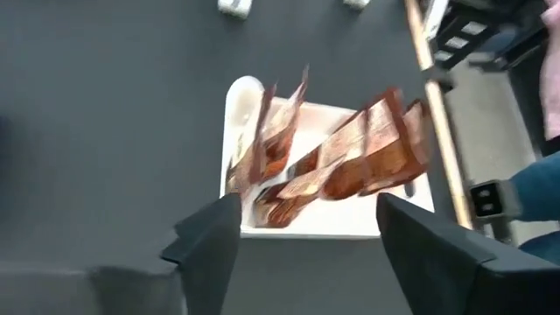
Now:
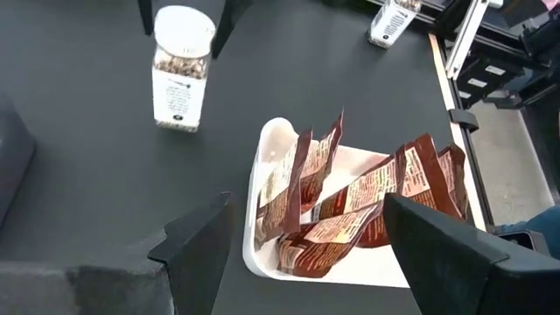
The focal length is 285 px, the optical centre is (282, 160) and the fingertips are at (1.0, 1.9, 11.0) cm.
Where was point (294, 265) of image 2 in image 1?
[267, 220]
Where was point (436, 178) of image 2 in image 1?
[404, 129]
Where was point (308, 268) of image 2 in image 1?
[278, 220]
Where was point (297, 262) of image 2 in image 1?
[270, 217]
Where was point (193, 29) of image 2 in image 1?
out of view
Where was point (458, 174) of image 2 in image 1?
[427, 126]
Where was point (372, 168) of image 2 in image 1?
[343, 124]
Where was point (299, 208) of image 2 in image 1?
[263, 161]
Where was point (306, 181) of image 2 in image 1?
[275, 139]
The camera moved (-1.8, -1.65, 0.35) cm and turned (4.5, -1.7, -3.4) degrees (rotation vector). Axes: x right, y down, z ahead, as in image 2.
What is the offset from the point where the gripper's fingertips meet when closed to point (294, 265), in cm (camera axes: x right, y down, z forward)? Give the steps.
Match in image 1: (267, 220)
Lens distortion: small
With the camera's turn undone = (267, 220) rotated by (-4.5, 1.7, 3.4) degrees = (271, 243)
Shift in x = 271 - 294 = -23 px
Pixels from centre = 271 - 282 = -11 px
Depth = (focal length * move right - pixels from centre * move ahead) / shift = (285 * (-1.8) - (-11) * 0.35) / (-23) = (-513 - (-3.85)) / (-23) = -509.15 / (-23) = 22.1 cm
Right of the camera = (x - centre x) * depth / focal length = (294 - 282) * 22.1 / 285 = 0.9 cm
Down from the camera = (y - centre y) * depth / focal length = (265 - 160) * 22.1 / 285 = 8.1 cm
Offset = (right, down, depth) - fingertips = (0.9, 8.1, 22.1) - (1.0, 1.9, 11.0) = (-0.1, 6.2, 11.1) cm
If I closed now, would that point be between the fingertips? no
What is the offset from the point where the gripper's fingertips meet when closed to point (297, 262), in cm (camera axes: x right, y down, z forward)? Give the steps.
Match in image 1: (270, 217)
Lens distortion: small
With the camera's turn undone = (270, 217) rotated by (-4.5, 1.7, 3.4) degrees = (274, 240)
Shift in x = 274 - 297 = -23 px
Pixels from centre = 274 - 282 = -8 px
Depth = (focal length * move right - pixels from centre * move ahead) / shift = (285 * (-1.8) - (-8) * 0.35) / (-23) = (-513 - (-2.8)) / (-23) = -510.2 / (-23) = 22.2 cm
Right of the camera = (x - centre x) * depth / focal length = (297 - 282) * 22.2 / 285 = 1.2 cm
Down from the camera = (y - centre y) * depth / focal length = (262 - 160) * 22.2 / 285 = 7.9 cm
Offset = (right, down, depth) - fingertips = (1.2, 7.9, 22.2) - (1.0, 1.9, 11.0) = (0.2, 6.0, 11.2) cm
If I closed now, would that point be between the fingertips? no
